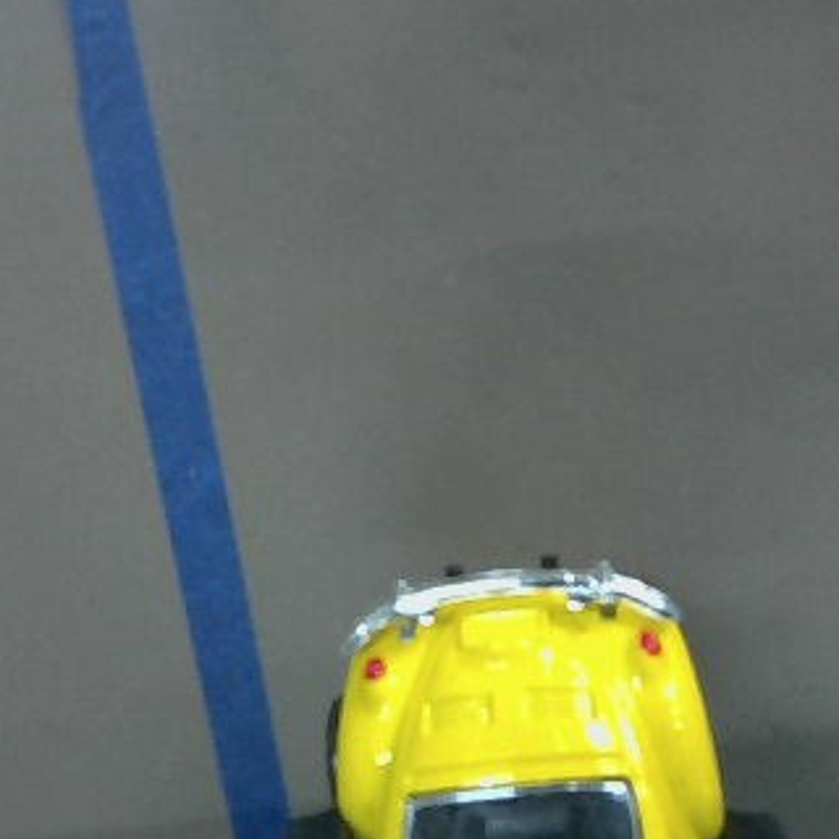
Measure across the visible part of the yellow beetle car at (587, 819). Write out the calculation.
Physical span: about 4.6 cm
Edge pixels: (349, 827), (721, 816)
Apparent span = sqrt((721 - 349)^2 + (827 - 816)^2) = 372 px
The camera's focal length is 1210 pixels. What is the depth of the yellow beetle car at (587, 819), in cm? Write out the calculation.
Depth = focal length * physical span / apparent span = 1210 * 4.6 / 372 = 15.0 cm
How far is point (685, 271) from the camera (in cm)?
17.3
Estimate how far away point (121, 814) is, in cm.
19.8
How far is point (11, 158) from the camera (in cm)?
17.3
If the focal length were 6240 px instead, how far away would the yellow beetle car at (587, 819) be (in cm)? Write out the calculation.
Depth = focal length * physical span / apparent span = 6240 * 4.6 / 372 = 77.2 cm
